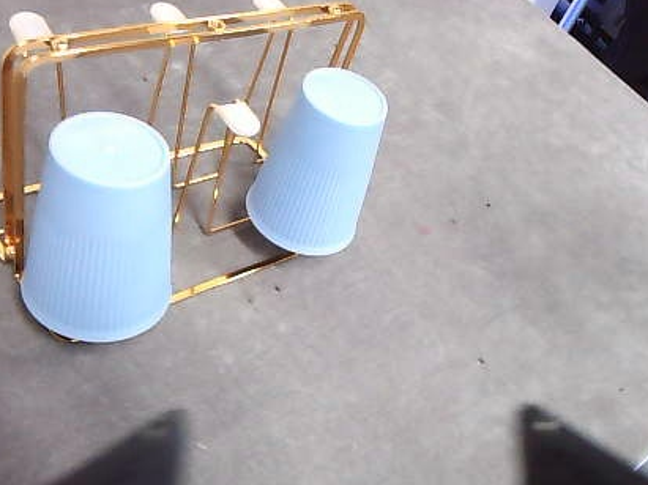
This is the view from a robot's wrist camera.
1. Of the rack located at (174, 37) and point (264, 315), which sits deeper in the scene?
Point (264, 315).
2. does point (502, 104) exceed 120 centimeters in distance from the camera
No.
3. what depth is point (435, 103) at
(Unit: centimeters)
73 centimeters.
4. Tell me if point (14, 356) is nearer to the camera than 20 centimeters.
No.
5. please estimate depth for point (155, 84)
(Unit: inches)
24 inches.
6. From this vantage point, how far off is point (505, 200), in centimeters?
66 centimeters.
